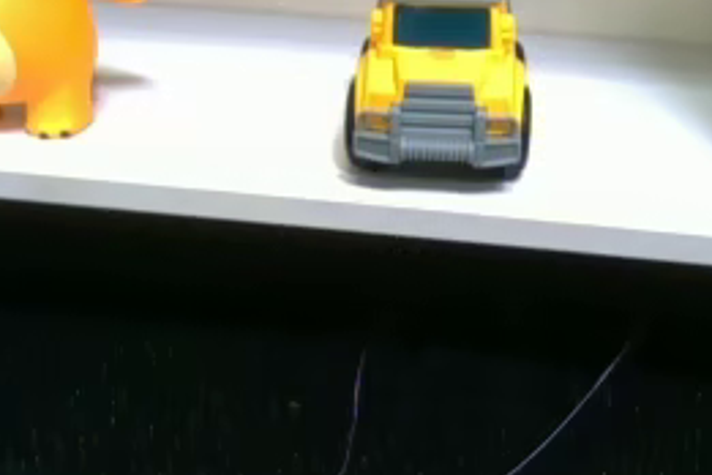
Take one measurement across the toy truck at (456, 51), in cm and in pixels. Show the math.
Actual size ≈ 5.3 cm
Edge pixels: (363, 46), (521, 55)
Size in pixels = √((521 − 363)² + (55 − 46)²) = 158 px
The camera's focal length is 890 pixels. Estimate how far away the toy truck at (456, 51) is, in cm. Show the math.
Distance from the camera = focal length × actual size / size in pixels = 890 × 5.3 / 158 = 29.9 cm
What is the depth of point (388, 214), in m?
0.30
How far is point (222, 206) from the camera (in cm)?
30.9
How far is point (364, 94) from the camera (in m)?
0.29
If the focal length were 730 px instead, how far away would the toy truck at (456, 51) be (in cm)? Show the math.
Distance from the camera = focal length × actual size / size in pixels = 730 × 5.3 / 158 = 24.5 cm
